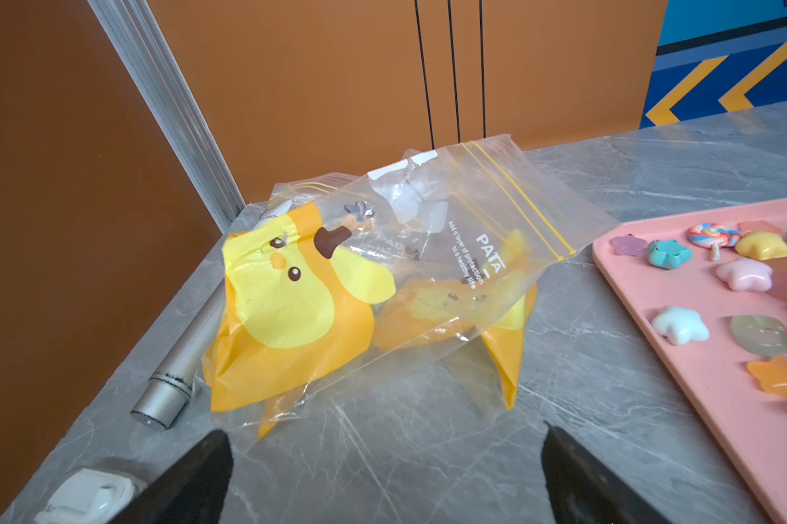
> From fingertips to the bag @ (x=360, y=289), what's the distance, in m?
0.101m
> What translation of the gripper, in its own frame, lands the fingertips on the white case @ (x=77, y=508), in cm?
left by 16.8cm; down by 10.2cm; forward by 3.7cm
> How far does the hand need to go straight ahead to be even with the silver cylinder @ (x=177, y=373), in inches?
4.0in
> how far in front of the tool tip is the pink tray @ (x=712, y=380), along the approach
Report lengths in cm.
5.9cm
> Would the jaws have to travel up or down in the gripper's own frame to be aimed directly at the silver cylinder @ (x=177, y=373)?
down
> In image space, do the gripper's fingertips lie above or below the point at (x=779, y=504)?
above
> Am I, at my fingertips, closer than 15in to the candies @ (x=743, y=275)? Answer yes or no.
yes
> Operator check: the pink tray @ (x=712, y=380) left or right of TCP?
right
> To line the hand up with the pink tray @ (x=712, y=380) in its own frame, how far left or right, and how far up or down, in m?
right by 0.166m; down by 0.036m
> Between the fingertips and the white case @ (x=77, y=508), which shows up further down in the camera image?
the white case @ (x=77, y=508)
